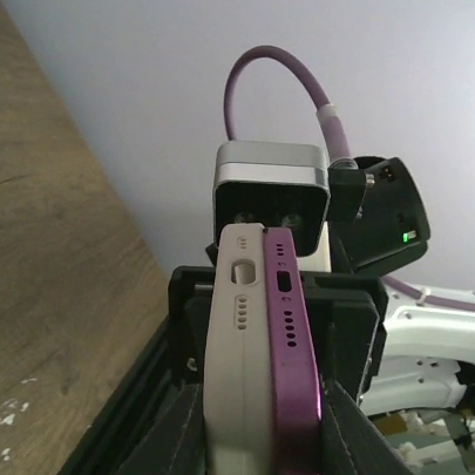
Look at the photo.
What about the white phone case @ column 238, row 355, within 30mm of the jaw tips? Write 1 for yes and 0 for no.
1
